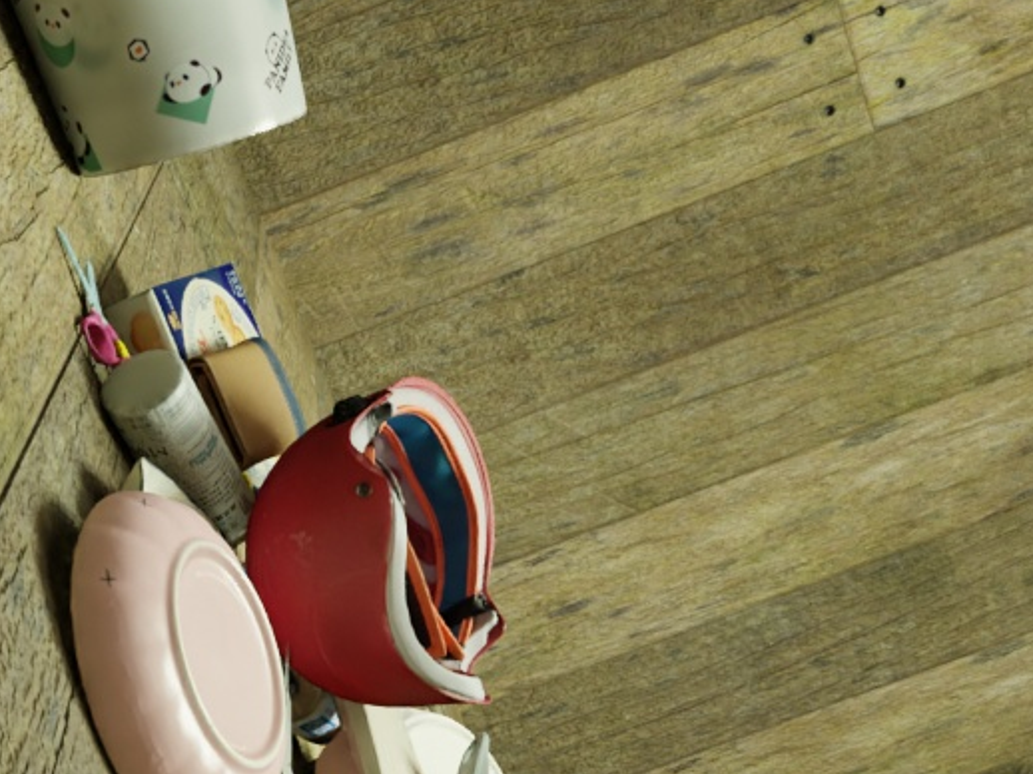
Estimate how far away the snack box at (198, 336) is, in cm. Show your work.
Edge pixels: (167, 281), (260, 480)
True span ≈ 16.3 cm
Span in the image = √((260 - 167)² + (480 - 281)²) = 220 px
Focal length ≈ 1830 px
Depth = focal length × true span / span in the image = 1830 × 16.3 / 220 = 135.6 cm
